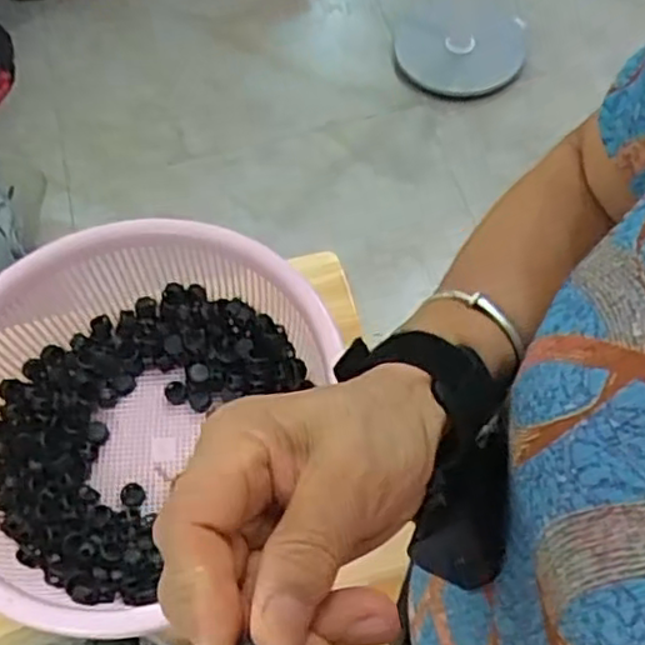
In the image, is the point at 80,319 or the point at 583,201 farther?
the point at 80,319

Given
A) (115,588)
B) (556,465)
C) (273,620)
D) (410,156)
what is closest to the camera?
(273,620)

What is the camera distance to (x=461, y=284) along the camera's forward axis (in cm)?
35.3

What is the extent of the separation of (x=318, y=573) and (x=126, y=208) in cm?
177.7

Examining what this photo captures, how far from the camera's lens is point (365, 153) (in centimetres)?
174.2

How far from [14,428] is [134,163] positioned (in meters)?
1.411

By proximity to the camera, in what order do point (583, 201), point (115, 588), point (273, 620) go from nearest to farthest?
point (273, 620) → point (583, 201) → point (115, 588)

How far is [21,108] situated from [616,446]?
6.173 ft

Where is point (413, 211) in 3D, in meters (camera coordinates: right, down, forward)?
(0.198, -0.240, 1.711)

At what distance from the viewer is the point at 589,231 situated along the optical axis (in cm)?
35.1

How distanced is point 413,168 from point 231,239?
3.919ft

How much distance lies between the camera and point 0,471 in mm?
561

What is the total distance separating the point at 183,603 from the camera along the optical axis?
8.58 inches

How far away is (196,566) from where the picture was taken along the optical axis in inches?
8.64

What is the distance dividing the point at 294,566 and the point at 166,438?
40.1 cm

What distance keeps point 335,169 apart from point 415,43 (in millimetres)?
390

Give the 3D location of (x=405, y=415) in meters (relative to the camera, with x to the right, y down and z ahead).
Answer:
(0.029, 0.032, 0.271)

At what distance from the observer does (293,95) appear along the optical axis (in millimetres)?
1950

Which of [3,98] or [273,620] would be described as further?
[3,98]

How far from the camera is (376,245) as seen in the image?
1713 millimetres

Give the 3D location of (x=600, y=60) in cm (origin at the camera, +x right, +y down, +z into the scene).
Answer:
(72.3, -68.0, 204.1)

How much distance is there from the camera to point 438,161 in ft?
5.688
